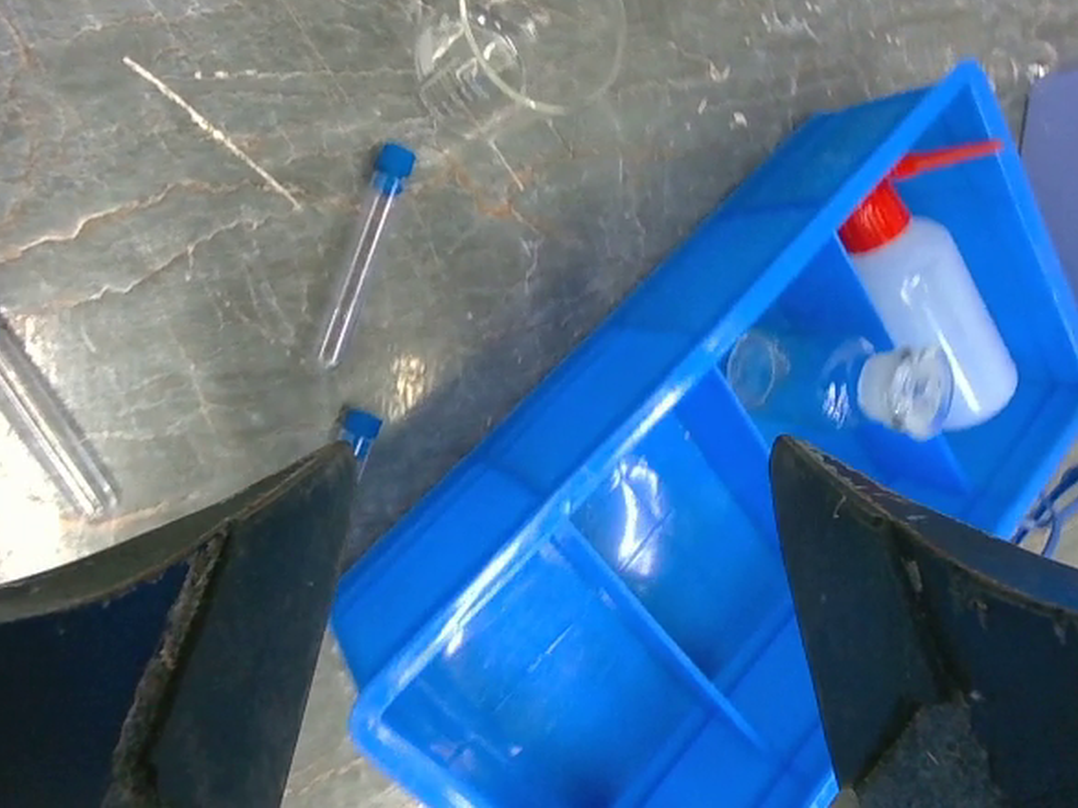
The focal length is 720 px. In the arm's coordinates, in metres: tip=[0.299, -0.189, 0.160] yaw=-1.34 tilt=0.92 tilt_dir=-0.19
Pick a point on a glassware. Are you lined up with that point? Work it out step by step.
Glassware: pixel (528, 30)
Where the gripper would land if lowered straight down: (383, 396)
Offset right in the picture ≈ 0.060 m
Offset up in the picture ≈ 0.148 m
Picture right, in the arm's axes = (cos(yaw), sin(yaw)) = (cos(-1.34), sin(-1.34)) = (0.229, -0.973)
Picture up, in the arm's axes = (-sin(yaw), cos(yaw)) = (0.973, 0.229)
Move = offset right · picture right + offset up · picture up = 0.060 · (0.229, -0.973) + 0.148 · (0.973, 0.229) = (0.158, -0.024) m
New position = tip + move = (0.299, -0.189) + (0.158, -0.024) = (0.457, -0.213) m
Distance to move = √(0.158² + (-0.024)²) = 0.160 m
Lined up (within 0.02 m)? 0.160 ≥ 0.02, so no
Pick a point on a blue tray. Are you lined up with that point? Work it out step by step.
Blue tray: pixel (569, 634)
Where the gripper would land if lowered straight down: (383, 396)
Offset right in the picture ≈ 0.081 m
Offset up in the picture ≈ -0.111 m
Picture right, in the arm's axes = (cos(yaw), sin(yaw)) = (cos(-1.34), sin(-1.34)) = (0.229, -0.973)
Picture up, in the arm's axes = (-sin(yaw), cos(yaw)) = (0.973, 0.229)
Move = offset right · picture right + offset up · picture up = 0.081 · (0.229, -0.973) + (-0.111) · (0.973, 0.229) = (-0.089, -0.104) m
New position = tip + move = (0.299, -0.189) + (-0.089, -0.104) = (0.210, -0.293) m
Distance to move = √((-0.089)² + (-0.104)²) = 0.137 m
Lined up (within 0.02 m)? 0.137 ≥ 0.02, so no
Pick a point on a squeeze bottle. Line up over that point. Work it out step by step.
Squeeze bottle: pixel (909, 264)
Where the gripper would land if lowered straight down: (383, 396)
Offset right in the picture ≈ 0.233 m
Offset up in the picture ≈ 0.055 m
Picture right, in the arm's axes = (cos(yaw), sin(yaw)) = (cos(-1.34), sin(-1.34)) = (0.229, -0.973)
Picture up, in the arm's axes = (-sin(yaw), cos(yaw)) = (0.973, 0.229)
Move = offset right · picture right + offset up · picture up = 0.233 · (0.229, -0.973) + 0.055 · (0.973, 0.229) = (0.107, -0.214) m
New position = tip + move = (0.299, -0.189) + (0.107, -0.214) = (0.406, -0.403) m
Distance to move = √(0.107² + (-0.214)²) = 0.239 m
Lined up before the move (within 0.02 m)? 0.239 ≥ 0.02, so no
